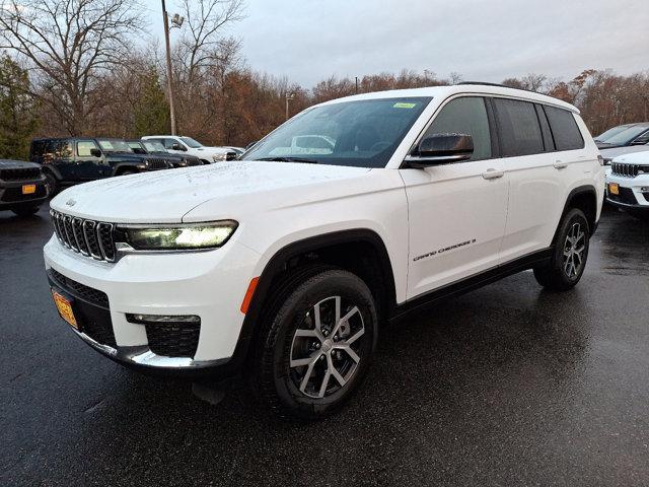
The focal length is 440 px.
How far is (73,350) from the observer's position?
3168 millimetres

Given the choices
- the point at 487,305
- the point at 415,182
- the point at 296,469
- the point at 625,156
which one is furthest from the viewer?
the point at 625,156

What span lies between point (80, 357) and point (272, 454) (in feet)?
5.74

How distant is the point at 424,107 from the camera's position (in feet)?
9.36

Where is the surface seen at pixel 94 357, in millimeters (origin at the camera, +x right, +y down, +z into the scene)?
(-1596, 793, 3049)

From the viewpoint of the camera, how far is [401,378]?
2.77 metres

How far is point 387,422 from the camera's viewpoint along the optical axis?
2.33 metres

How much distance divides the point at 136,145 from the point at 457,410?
566 inches

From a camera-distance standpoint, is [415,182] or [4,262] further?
[4,262]

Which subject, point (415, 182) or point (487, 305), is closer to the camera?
point (415, 182)

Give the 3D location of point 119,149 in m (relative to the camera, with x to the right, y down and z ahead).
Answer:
(-5.97, -2.73, 12.75)

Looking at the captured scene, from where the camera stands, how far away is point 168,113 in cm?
2888

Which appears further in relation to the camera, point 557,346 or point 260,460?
point 557,346

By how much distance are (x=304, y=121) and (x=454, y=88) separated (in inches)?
46.1

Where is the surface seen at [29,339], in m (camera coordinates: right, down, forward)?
(-2.27, 0.74, 3.38)

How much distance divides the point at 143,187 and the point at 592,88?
246ft

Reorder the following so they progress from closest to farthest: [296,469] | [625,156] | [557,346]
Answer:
[296,469], [557,346], [625,156]

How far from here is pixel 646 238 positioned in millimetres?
6883

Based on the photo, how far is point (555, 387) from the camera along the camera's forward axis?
2.64 metres

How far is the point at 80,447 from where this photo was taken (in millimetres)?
2143

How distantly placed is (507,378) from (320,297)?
1.41 m

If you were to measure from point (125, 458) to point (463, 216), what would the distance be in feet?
7.74

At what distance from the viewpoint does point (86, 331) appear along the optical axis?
2.21 metres
